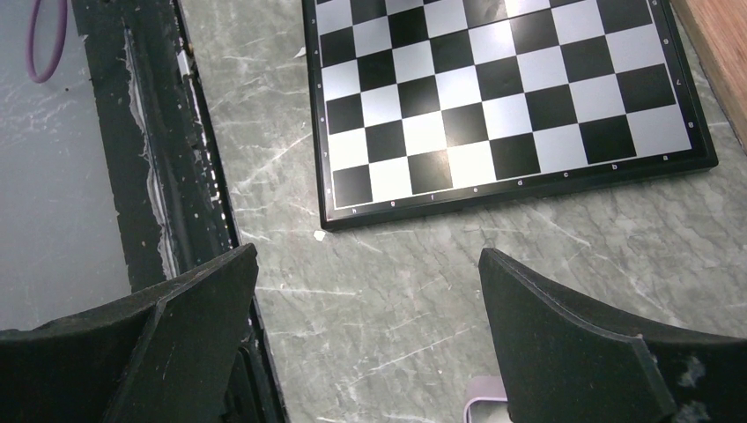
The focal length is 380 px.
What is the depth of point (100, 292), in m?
0.372
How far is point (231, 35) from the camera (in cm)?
38.7
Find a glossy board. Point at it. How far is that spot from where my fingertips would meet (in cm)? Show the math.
Where the fingertips would meet: pixel (365, 257), depth ≈ 14.9 cm
Glossy board: pixel (528, 97), depth ≈ 28.5 cm
Ahead = object depth − fingertip depth = 28.5 − 14.9 = 13.6 cm
Right of the fingertips ≈ 11.7 cm
Down from the fingertips ≈ -10.3 cm
Distance = √(ahead² + right² + down²) = √(13.6² + 11.7² + (-10.3)²) = 20.7 cm
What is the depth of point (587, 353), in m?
0.070
